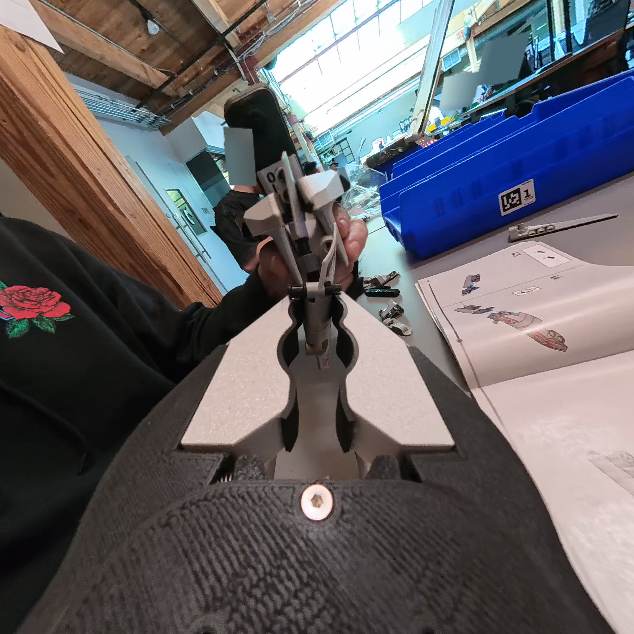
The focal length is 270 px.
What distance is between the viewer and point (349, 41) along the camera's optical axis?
15.323ft

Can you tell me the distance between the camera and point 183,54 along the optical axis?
3.803m

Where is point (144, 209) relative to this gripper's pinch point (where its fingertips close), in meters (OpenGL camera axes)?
(-0.483, 0.286, -0.591)

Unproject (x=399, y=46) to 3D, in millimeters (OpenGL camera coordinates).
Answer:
(1443, 4746, -4659)

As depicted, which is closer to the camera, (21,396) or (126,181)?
(21,396)

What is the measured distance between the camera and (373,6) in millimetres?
4385

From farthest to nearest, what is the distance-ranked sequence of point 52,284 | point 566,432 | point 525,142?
point 525,142 → point 52,284 → point 566,432

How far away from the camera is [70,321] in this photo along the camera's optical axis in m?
0.265

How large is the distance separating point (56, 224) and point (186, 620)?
339.3 cm

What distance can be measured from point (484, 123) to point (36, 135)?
1.042 m

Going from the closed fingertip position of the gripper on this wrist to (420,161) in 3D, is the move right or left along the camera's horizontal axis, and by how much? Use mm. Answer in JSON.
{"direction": "right", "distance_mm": 287}

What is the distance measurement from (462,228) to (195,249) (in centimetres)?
442.1

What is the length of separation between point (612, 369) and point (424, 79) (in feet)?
4.652

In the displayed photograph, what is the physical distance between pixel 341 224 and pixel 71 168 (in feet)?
2.563

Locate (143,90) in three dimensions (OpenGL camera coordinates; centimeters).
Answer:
(-256.3, 335.4, -393.6)

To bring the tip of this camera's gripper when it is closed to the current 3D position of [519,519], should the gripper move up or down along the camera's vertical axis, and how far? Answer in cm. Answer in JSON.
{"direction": "down", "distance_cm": 5.3}

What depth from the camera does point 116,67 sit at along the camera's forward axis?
3.083 metres

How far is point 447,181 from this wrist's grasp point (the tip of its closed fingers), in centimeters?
29.0

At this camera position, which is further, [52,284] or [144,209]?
[144,209]

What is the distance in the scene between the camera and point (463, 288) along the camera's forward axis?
28.2 centimetres

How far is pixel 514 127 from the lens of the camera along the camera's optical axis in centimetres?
46.2

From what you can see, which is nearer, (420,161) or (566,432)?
(566,432)

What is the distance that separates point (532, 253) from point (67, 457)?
0.459 m

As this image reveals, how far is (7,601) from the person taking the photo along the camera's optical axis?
0.509ft

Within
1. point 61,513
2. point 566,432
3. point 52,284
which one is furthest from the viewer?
point 52,284

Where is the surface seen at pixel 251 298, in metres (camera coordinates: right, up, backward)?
(-0.078, 0.022, -0.315)

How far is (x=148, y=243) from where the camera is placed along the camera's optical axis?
711 millimetres
